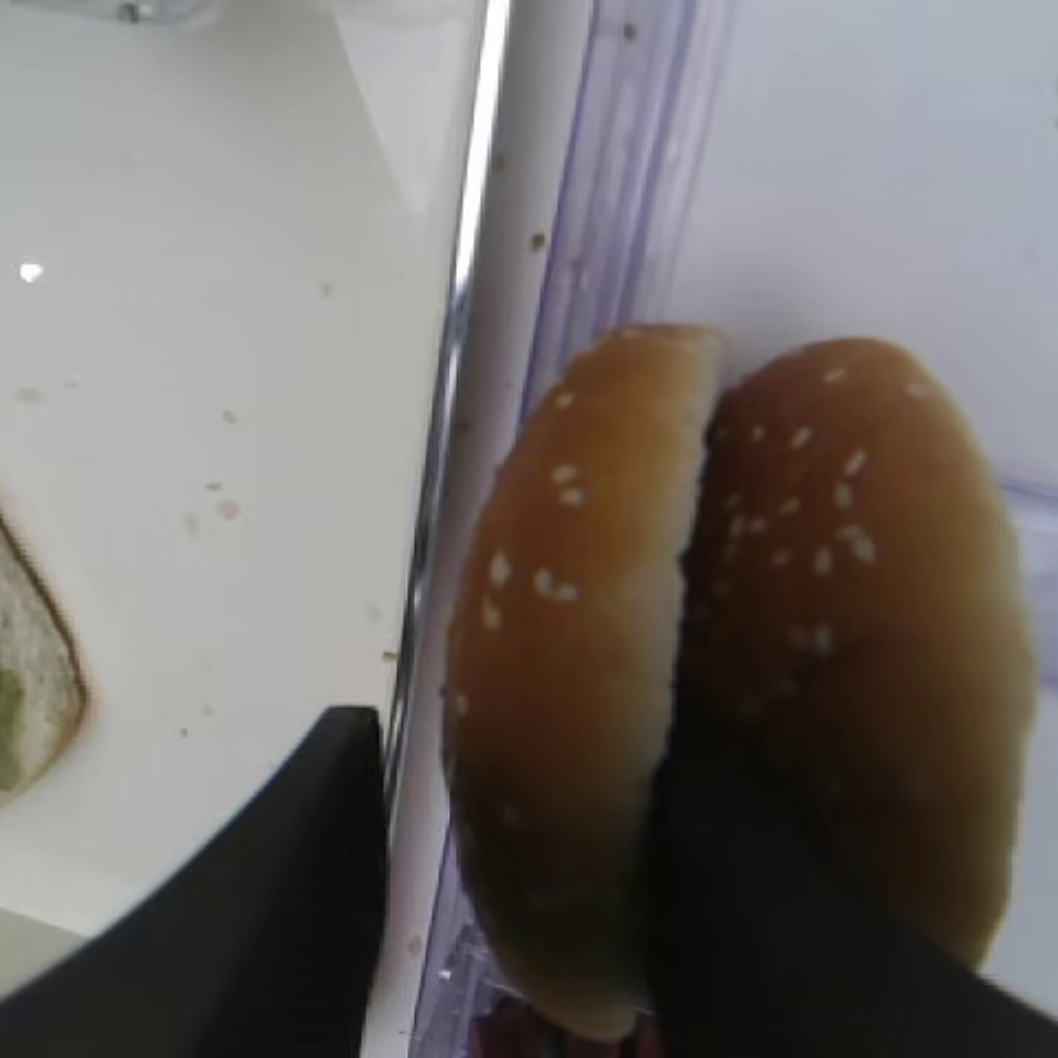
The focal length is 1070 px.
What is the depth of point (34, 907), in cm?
26.8
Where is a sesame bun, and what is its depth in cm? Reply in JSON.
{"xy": [805, 560], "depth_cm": 10.9}
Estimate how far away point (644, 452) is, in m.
0.105
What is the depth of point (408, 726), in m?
0.214
